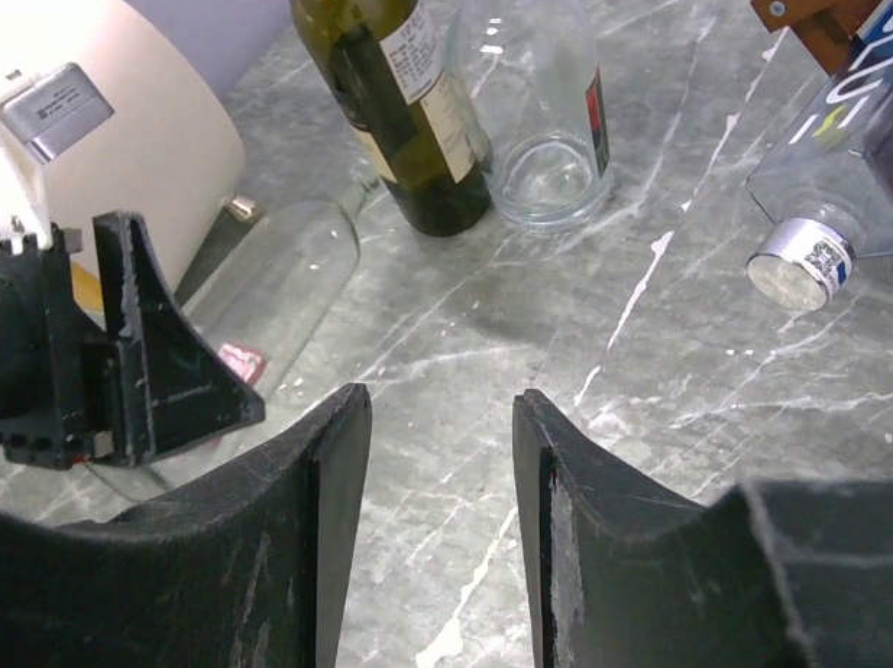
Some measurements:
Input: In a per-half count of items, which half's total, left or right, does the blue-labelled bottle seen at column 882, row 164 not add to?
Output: Left.
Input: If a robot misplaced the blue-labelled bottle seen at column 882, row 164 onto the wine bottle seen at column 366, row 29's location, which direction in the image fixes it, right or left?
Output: Right.
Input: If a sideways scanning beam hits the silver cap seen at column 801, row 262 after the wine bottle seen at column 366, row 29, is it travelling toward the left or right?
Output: Right.
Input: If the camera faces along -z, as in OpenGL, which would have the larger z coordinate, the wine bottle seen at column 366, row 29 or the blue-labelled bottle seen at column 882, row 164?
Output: The blue-labelled bottle.
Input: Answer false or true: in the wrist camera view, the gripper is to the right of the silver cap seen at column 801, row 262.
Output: False.
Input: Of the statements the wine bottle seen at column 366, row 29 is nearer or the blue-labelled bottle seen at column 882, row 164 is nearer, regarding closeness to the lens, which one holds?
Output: The blue-labelled bottle is nearer.
